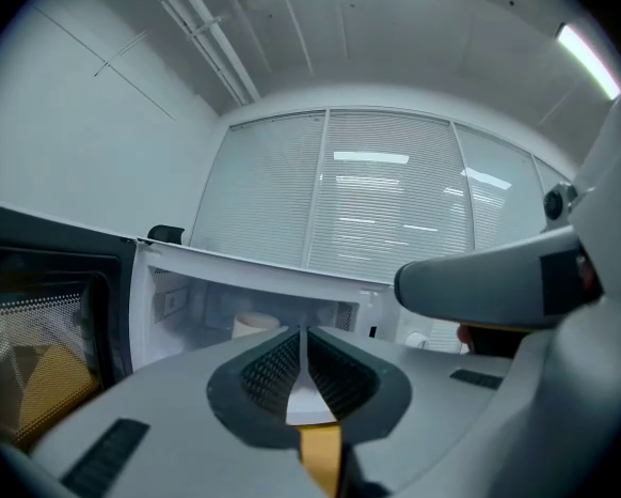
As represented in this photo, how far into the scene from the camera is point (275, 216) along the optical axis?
3.791 feet

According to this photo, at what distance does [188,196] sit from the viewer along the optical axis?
54.90 inches

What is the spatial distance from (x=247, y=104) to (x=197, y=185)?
46.04 inches

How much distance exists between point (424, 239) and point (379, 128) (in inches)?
37.63

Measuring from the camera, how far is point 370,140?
1.080m

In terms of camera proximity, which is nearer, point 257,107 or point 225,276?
point 225,276

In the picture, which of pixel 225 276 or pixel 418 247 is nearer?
pixel 225 276

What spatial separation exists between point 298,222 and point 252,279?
3.122 feet

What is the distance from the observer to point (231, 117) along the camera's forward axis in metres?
1.476

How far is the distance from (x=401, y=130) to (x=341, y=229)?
995mm

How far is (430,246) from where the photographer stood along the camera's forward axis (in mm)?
897

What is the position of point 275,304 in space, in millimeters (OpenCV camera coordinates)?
(-96, 153, 429)

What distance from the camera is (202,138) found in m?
1.401

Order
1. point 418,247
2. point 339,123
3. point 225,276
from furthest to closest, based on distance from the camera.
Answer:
point 339,123 > point 418,247 > point 225,276

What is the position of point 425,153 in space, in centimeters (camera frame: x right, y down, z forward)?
(88.5, -72.6, 97.5)

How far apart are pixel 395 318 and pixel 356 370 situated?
170 mm

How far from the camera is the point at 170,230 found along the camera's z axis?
3.499 feet

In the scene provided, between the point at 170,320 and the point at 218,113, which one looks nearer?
the point at 170,320

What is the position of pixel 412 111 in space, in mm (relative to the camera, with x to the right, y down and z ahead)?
(907, -1199, 1012)

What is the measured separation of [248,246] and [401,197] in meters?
1.158

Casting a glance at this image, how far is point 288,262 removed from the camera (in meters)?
1.085

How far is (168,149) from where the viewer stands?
1071 mm

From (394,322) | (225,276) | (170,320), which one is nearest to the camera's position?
(225,276)
